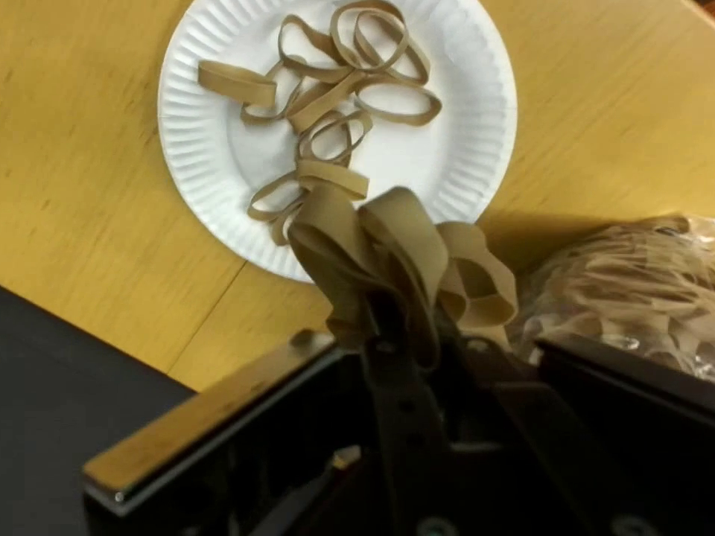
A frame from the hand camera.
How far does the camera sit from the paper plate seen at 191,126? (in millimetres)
About 357mm.
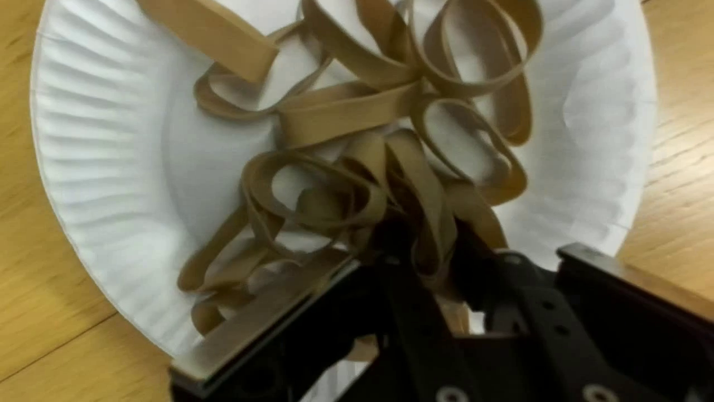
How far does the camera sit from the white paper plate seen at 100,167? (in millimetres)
About 166mm.
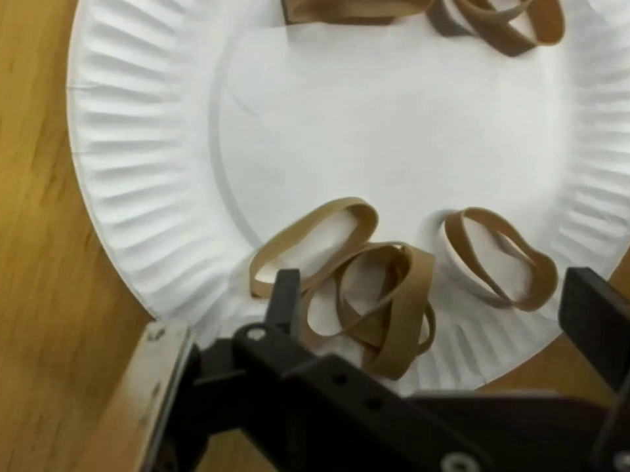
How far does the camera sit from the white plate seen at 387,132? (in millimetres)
About 185mm.
